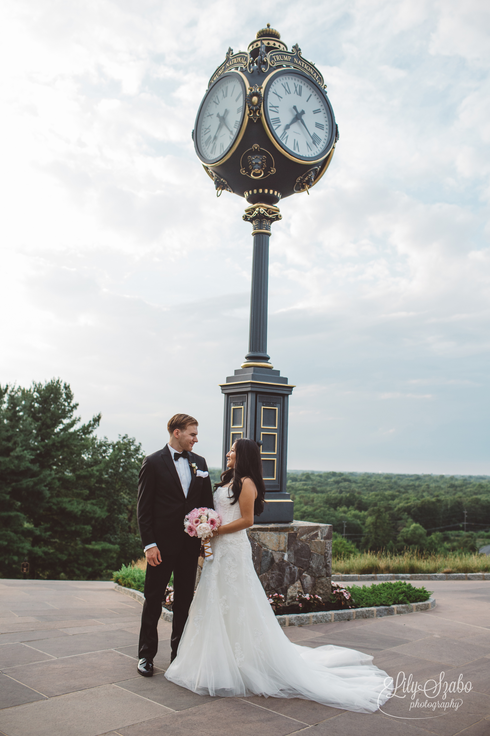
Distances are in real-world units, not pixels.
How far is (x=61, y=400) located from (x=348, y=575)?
21.3 metres

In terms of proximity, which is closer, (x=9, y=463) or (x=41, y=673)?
(x=41, y=673)

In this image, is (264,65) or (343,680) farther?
(264,65)

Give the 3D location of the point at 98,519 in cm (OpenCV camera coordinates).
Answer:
(-826, 850, 3056)

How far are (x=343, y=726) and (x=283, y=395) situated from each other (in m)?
4.33

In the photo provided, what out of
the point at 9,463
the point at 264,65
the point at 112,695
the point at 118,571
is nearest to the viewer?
the point at 112,695

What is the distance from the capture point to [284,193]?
779 centimetres

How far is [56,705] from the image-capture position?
11.7 ft

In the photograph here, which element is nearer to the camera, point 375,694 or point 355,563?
point 375,694

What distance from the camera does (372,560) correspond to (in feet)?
38.0

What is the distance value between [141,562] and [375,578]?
15.4ft

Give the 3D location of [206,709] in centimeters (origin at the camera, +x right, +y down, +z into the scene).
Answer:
(-25, 225, 359)

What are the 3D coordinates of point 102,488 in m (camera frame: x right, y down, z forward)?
(-8.75, 7.41, 33.44)

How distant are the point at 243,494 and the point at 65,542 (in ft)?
87.2

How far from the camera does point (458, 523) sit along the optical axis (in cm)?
5016

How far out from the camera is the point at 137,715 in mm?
3443

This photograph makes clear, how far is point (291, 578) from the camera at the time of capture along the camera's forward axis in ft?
21.6

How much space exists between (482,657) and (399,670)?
1106 mm

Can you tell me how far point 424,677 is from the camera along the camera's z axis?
4.45m

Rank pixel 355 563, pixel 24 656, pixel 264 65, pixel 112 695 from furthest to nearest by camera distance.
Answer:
1. pixel 355 563
2. pixel 264 65
3. pixel 24 656
4. pixel 112 695

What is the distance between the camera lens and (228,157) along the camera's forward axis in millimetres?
7273

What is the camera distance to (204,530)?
13.6 feet

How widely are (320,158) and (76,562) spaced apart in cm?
2625
